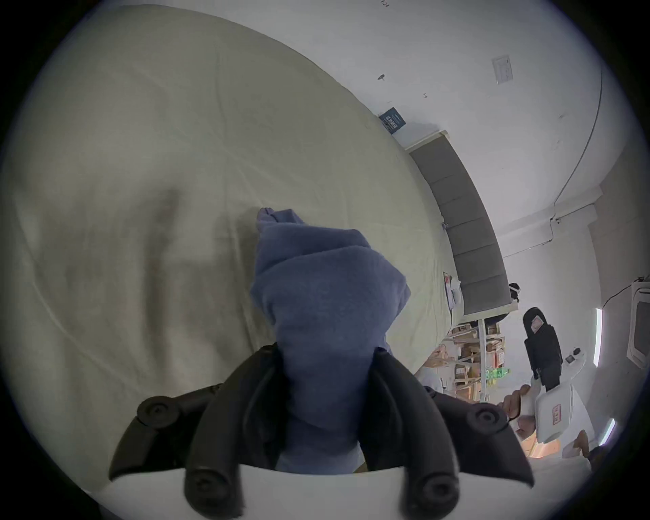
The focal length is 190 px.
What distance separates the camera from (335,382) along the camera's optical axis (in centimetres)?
7.9

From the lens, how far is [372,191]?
0.385 metres

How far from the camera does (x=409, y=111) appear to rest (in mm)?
876

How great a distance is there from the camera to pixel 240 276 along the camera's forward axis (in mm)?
142

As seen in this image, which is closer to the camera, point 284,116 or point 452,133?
point 284,116

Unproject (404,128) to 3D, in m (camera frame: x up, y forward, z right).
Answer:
(0.884, 1.015, 0.523)

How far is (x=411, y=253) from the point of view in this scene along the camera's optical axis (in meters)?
0.464

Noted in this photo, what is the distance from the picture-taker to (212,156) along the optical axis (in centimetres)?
14.4

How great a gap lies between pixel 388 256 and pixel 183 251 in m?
0.321

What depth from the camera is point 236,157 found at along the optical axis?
0.164m

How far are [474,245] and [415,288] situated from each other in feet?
2.362

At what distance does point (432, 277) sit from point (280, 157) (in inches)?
22.97

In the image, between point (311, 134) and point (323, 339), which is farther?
point (311, 134)

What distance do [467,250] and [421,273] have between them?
0.614 m

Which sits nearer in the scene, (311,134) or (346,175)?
(311,134)

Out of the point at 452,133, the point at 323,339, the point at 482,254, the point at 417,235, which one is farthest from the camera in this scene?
the point at 452,133

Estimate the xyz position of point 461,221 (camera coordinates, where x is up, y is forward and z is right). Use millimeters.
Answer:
(221, 879, 756)

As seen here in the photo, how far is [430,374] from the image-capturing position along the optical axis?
1.308 ft

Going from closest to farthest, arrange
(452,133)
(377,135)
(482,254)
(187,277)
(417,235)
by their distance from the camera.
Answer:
1. (187,277)
2. (417,235)
3. (377,135)
4. (482,254)
5. (452,133)

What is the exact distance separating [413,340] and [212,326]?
0.380 m

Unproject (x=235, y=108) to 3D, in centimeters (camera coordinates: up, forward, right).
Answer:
(19.2, 17.4, -11.4)

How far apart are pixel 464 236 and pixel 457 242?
0.054 metres

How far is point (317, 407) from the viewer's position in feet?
0.242
